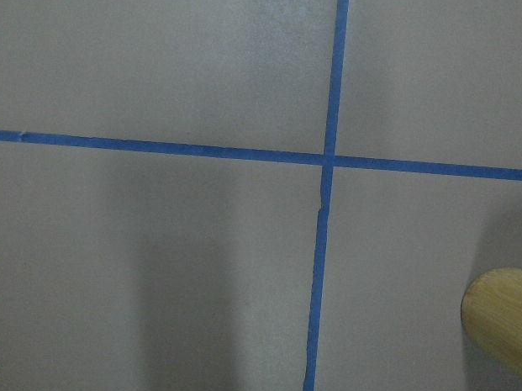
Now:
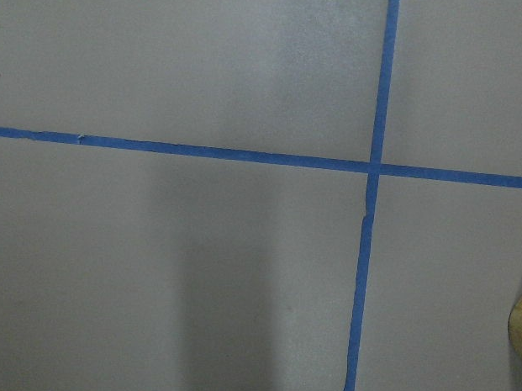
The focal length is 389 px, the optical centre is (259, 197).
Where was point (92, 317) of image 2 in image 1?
[42, 323]
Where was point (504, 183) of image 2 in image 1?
[454, 172]
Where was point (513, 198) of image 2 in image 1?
[462, 186]
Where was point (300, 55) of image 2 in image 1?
[251, 46]
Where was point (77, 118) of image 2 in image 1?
[19, 114]
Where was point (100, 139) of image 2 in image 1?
[44, 135]
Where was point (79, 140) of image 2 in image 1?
[21, 138]
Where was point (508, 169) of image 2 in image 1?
[458, 158]
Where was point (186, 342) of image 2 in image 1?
[143, 344]
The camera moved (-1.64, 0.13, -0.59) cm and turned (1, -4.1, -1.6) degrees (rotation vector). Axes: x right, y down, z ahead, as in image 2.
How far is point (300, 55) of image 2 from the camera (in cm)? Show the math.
Same point in image 1: (251, 46)
Lens distortion: small
Corrected for the turn = (251, 46) rotated by (-1, 4.1, 1.6) degrees = (283, 54)
Parallax in x = 283 - 300 = -17 px
Pixels from centre = 283 - 259 = 24 px
Depth = (focal length · move right - pixels from centre · move ahead) / parallax = (389 · (-1.64) - 24 · (-0.59)) / (-17) = (-637.96 - (-14.16)) / (-17) = -623.8 / (-17) = 36.7 cm
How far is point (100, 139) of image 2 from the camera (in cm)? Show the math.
Same point in image 1: (44, 135)
Lens distortion: small
Corrected for the turn = (44, 135) rotated by (-1, 4.1, 1.6) degrees = (81, 139)
Parallax in x = 81 - 100 = -19 px
Pixels from centre = 81 - 259 = -178 px
Depth = (focal length · move right - pixels from centre · move ahead) / parallax = (389 · (-1.64) - (-178) · (-0.59)) / (-19) = (-637.96 - 105.02) / (-19) = -742.98 / (-19) = 39.1 cm
